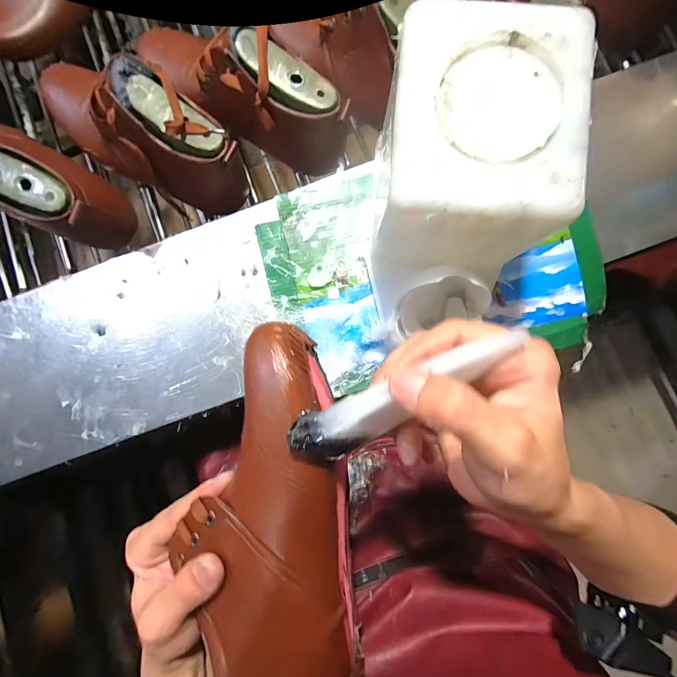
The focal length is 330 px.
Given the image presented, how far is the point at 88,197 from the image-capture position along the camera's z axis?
1.179 ft

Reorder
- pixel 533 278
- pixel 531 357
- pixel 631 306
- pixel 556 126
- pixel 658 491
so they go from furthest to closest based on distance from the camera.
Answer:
pixel 658 491 → pixel 631 306 → pixel 533 278 → pixel 556 126 → pixel 531 357

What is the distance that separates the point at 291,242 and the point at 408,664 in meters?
0.426

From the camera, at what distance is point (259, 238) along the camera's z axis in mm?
381

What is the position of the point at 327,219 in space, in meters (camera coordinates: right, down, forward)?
(-0.013, -0.139, 0.382)

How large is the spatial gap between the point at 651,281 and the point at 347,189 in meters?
0.989

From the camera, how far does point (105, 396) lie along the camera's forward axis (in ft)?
1.298

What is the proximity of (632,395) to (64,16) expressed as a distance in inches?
63.27

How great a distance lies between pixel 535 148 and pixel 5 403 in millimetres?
592

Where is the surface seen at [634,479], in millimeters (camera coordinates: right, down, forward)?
(955, 456, 1058)

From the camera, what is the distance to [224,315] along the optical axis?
0.391 meters

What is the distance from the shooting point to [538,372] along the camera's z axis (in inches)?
6.62

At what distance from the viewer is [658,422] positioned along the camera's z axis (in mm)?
1071

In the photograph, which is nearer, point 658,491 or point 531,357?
point 531,357

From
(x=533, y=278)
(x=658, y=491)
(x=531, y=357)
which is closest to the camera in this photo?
(x=531, y=357)

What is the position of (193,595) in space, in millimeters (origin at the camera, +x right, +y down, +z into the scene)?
(-96, 170, 216)

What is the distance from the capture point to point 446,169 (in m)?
0.217

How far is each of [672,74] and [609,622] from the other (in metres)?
0.947

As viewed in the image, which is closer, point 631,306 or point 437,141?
point 437,141

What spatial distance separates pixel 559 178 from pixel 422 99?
10.5cm

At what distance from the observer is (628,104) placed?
29.03 inches

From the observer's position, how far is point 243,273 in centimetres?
39.0
